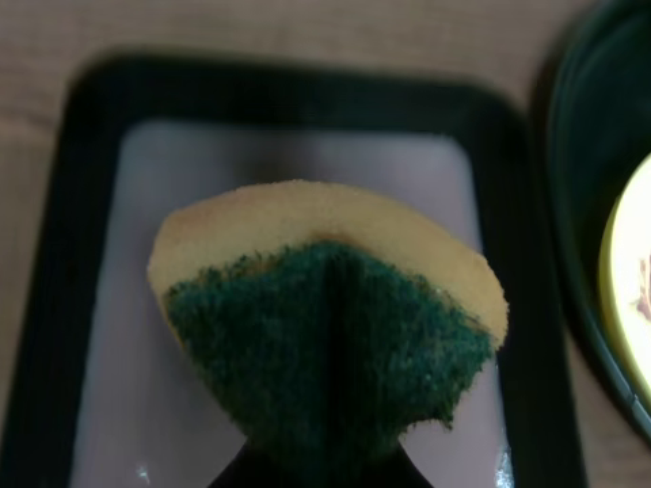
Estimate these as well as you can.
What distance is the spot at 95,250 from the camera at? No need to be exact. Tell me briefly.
The distance between the lens and the spot at 95,250 is 18cm.
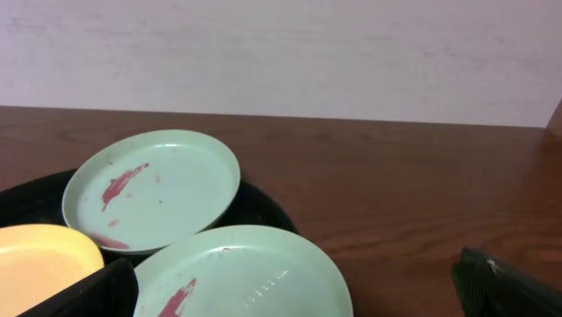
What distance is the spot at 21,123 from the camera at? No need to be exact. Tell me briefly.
The distance between the lens and the spot at 21,123 is 53cm.
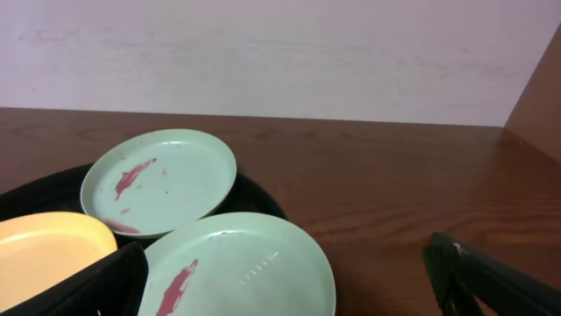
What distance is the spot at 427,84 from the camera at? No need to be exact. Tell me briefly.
The distance between the lens and the spot at 427,84 is 55cm.
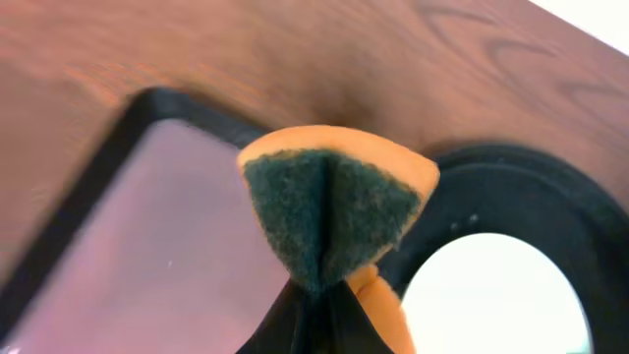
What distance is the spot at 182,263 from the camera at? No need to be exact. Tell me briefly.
The distance between the lens and the spot at 182,263 is 24cm.
